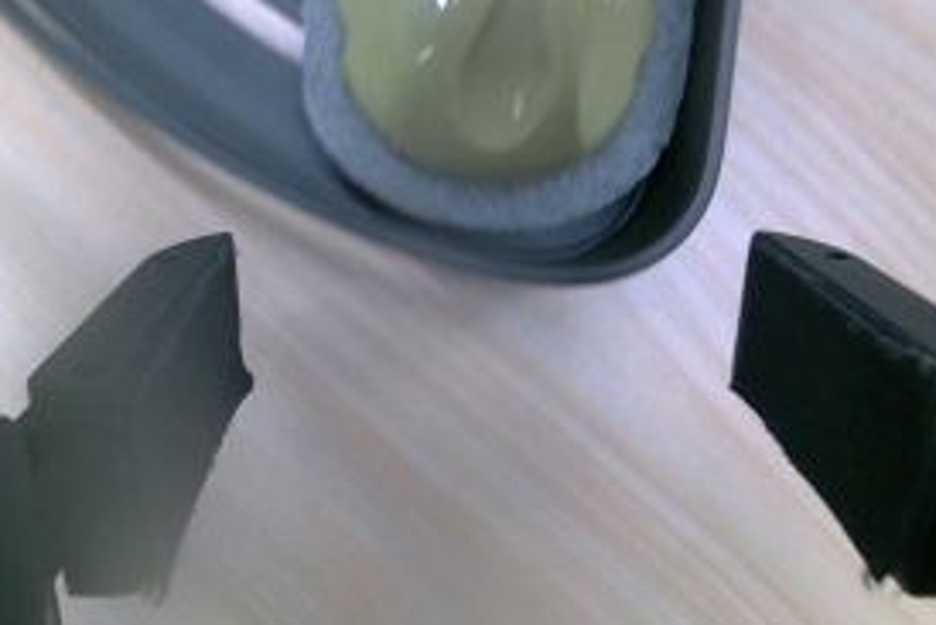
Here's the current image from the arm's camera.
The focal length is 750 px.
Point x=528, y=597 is 0 in above the table.
